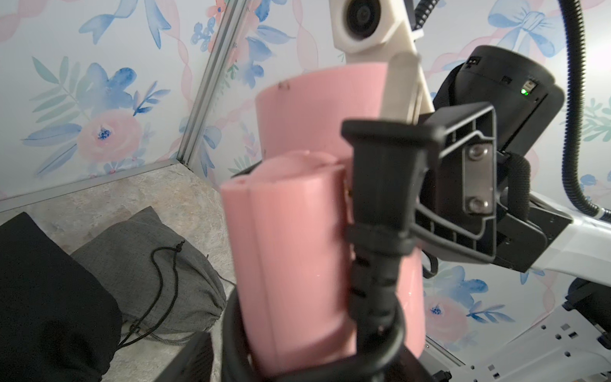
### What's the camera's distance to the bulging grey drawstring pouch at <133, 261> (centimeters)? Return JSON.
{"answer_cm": 37.1}

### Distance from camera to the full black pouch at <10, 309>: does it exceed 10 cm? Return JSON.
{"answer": true}

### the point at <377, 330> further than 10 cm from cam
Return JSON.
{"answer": false}

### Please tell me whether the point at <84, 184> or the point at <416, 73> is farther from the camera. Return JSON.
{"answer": "point at <84, 184>"}

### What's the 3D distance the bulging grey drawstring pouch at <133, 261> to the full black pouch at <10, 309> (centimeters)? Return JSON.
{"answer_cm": 13.9}

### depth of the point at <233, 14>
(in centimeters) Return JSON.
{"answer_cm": 62.7}

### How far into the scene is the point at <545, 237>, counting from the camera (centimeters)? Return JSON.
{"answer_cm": 21.0}

